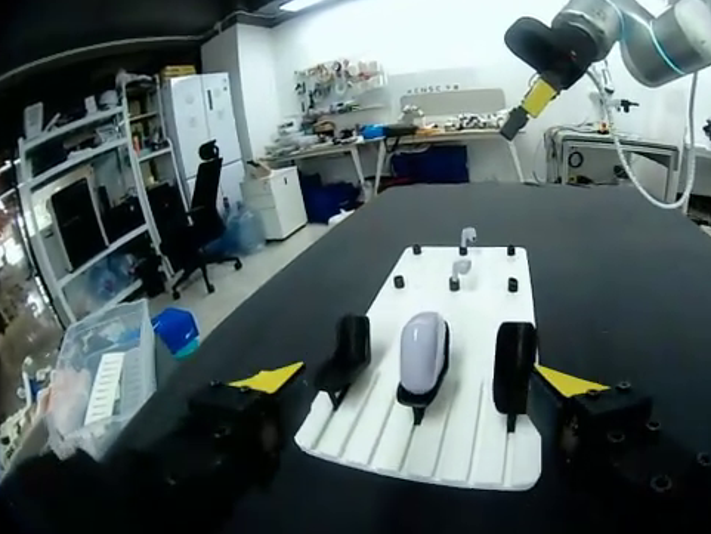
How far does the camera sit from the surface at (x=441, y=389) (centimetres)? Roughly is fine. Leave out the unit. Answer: 20
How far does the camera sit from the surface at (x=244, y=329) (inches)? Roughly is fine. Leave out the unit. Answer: 13
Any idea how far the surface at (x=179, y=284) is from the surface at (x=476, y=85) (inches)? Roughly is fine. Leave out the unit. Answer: 127
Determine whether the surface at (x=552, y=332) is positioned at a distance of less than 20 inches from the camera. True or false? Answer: True
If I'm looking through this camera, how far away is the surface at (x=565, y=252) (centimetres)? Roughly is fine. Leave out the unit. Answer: 33
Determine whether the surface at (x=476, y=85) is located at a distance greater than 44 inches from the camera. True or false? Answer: True
